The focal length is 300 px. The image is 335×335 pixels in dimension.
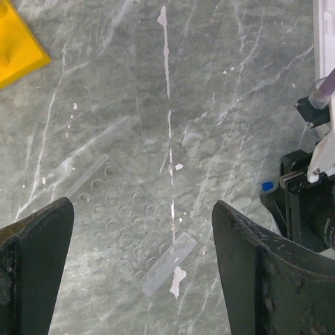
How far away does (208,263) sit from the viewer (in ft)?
1.167

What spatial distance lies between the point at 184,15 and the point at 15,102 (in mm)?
204

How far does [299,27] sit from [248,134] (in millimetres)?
148

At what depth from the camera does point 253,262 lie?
88 mm

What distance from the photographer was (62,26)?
300 millimetres

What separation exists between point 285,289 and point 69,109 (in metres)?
0.283

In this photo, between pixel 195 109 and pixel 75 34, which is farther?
pixel 195 109

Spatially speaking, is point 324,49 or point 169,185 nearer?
point 169,185

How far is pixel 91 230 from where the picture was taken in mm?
317

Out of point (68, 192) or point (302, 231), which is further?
point (68, 192)

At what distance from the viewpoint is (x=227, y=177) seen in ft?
1.174

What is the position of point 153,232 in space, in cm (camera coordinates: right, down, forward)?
(-1.5, 7.3, 33.6)

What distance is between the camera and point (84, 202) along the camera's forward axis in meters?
0.314

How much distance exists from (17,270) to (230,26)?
13.67 inches

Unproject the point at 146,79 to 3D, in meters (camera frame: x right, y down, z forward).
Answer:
(-0.023, -0.095, 0.326)

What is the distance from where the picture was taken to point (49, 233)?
0.112 m

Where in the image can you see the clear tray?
(131, 229)

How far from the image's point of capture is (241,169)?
14.26 inches
